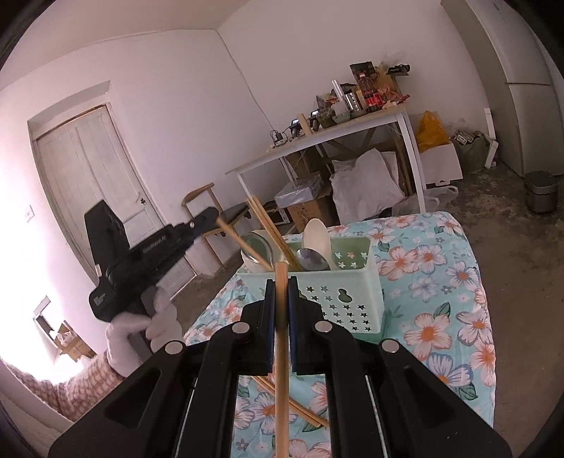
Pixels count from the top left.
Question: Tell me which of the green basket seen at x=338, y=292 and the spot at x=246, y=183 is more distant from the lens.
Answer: spot at x=246, y=183

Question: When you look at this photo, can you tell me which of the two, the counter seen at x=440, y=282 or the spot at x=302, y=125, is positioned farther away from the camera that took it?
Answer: spot at x=302, y=125

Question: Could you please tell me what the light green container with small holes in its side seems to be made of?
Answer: It seems to be made of plastic.

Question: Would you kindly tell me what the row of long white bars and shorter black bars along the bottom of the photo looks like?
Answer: It looks like a piano keyboard.

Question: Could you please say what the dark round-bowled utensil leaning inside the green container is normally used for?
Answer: It is normally used for stirring, scooping or serving food.

